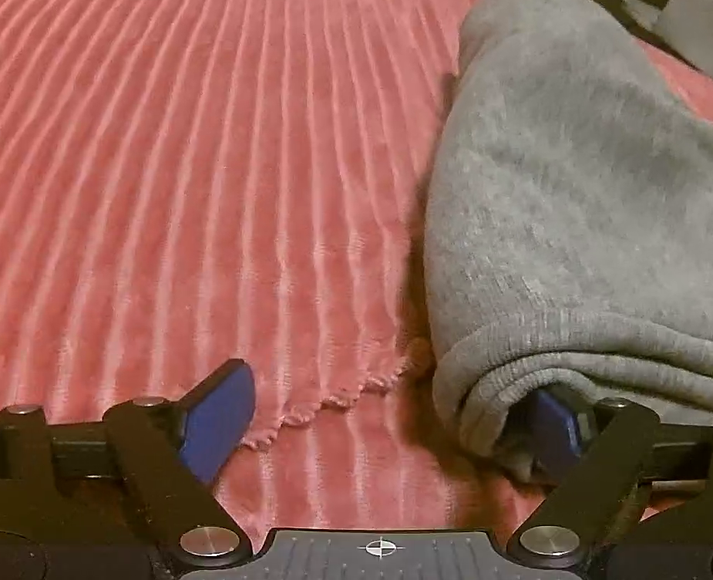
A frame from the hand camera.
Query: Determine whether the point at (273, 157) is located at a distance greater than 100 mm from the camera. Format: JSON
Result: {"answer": true}
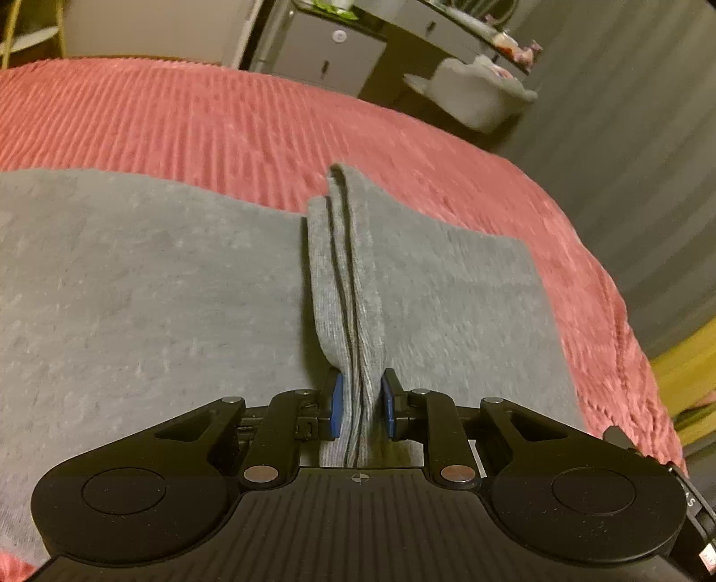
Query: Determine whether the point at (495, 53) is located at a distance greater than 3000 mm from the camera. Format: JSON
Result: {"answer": false}
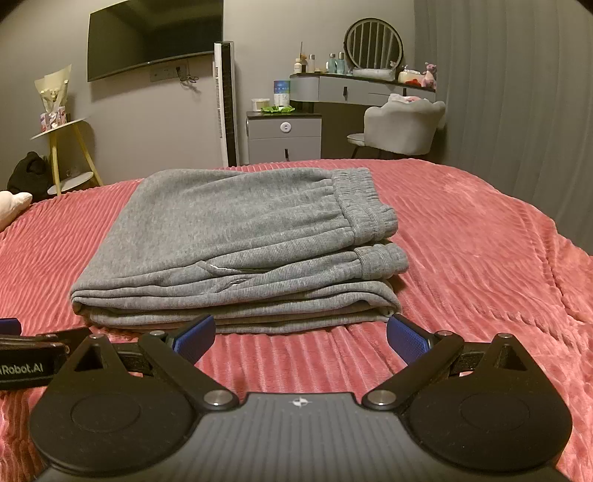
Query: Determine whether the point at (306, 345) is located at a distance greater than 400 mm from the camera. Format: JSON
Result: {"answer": false}
